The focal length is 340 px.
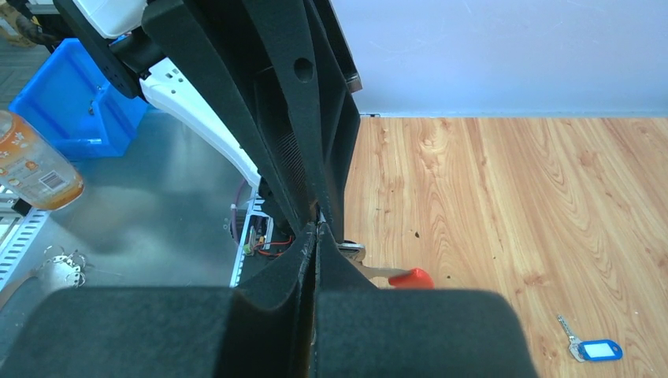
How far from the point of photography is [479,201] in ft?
1.751

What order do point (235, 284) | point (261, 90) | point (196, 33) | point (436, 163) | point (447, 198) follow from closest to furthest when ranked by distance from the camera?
1. point (196, 33)
2. point (261, 90)
3. point (235, 284)
4. point (447, 198)
5. point (436, 163)

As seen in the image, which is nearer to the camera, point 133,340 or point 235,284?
point 133,340

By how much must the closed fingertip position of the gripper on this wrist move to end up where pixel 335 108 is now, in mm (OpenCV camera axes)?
(8, -59, 21)

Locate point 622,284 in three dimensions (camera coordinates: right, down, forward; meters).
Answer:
(0.386, 0.129, 0.444)

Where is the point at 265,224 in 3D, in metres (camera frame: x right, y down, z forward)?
(-0.102, 0.057, 0.526)

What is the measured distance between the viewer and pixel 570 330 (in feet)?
1.359

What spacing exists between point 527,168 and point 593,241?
0.145 metres

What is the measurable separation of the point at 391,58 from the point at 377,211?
0.294 m

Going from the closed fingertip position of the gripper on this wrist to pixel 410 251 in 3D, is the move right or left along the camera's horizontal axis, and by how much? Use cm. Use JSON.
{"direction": "right", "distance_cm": 12.0}

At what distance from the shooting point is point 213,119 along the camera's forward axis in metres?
0.406

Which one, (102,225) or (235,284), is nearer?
(235,284)

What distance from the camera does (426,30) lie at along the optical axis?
1.906 ft

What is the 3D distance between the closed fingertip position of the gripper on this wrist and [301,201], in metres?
0.019

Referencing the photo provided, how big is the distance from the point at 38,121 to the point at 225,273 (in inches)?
17.30

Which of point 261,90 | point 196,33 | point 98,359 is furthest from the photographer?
point 261,90

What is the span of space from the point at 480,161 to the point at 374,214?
21.4cm

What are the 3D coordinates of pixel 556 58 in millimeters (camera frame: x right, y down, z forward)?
(407, -231, 605)

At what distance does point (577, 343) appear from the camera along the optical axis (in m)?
0.405

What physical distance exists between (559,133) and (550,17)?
19.8 centimetres

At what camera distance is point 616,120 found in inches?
24.40

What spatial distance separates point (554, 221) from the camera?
50.5cm

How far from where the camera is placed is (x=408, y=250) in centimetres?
49.0

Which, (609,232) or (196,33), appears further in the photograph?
(609,232)

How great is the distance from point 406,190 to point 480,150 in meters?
0.164

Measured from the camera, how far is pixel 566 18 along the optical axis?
0.548 m

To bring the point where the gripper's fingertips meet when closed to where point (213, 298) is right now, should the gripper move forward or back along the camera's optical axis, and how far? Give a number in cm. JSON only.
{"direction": "back", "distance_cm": 11.6}
